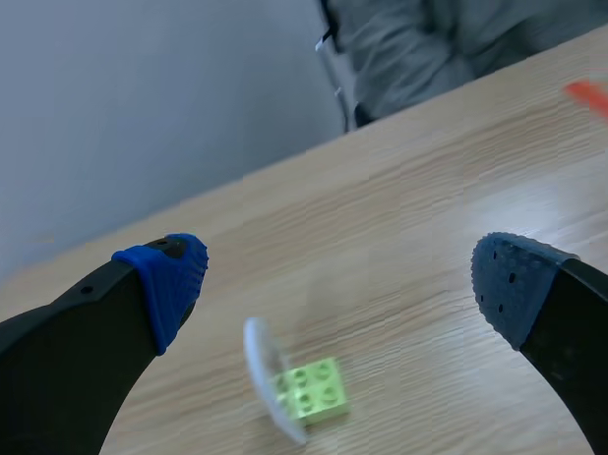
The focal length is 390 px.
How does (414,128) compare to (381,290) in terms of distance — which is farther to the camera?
(414,128)

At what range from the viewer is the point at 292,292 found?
1.069 ft

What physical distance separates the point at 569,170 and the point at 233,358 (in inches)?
12.30

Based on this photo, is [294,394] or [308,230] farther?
[308,230]

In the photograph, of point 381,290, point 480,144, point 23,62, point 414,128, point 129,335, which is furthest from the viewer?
point 23,62

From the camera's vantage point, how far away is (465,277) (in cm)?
28.4

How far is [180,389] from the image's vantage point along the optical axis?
0.996 ft

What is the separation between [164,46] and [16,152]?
305 millimetres

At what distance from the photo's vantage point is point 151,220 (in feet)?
1.504

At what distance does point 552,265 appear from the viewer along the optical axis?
8.3 centimetres

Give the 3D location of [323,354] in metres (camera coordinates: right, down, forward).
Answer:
(0.014, 0.094, 0.283)

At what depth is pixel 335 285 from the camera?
316 mm

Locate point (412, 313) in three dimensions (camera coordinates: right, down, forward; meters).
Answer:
(0.079, 0.063, 0.280)

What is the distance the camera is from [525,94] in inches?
15.07

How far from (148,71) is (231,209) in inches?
16.98

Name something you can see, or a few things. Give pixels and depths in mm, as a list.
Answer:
- green brick (314, 388): 250 mm

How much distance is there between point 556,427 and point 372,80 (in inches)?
22.30

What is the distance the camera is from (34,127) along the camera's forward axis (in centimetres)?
62.9
